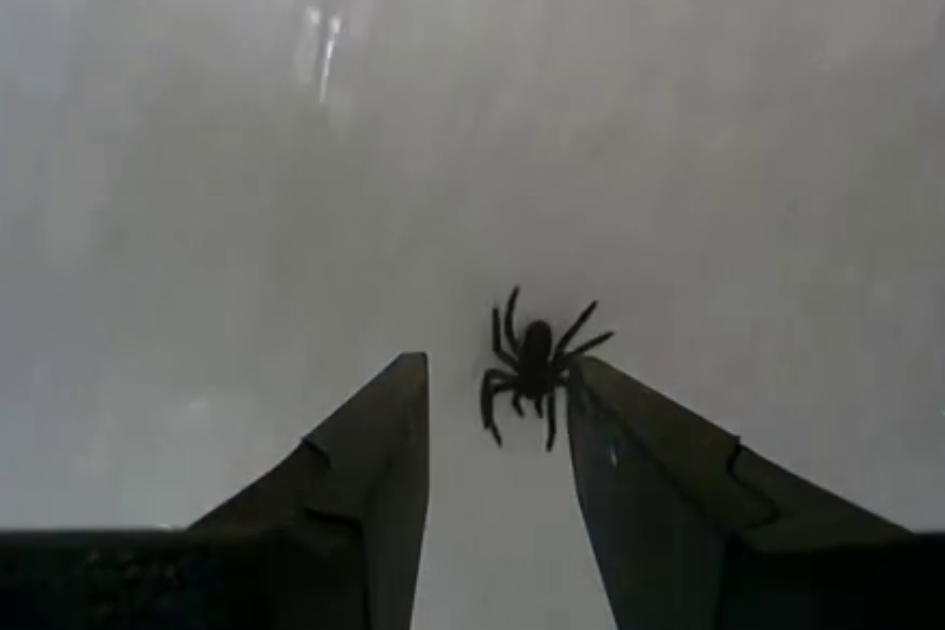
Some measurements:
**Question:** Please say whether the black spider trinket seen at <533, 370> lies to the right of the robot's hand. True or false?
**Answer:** True

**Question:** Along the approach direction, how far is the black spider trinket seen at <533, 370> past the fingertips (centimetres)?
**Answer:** 3.8

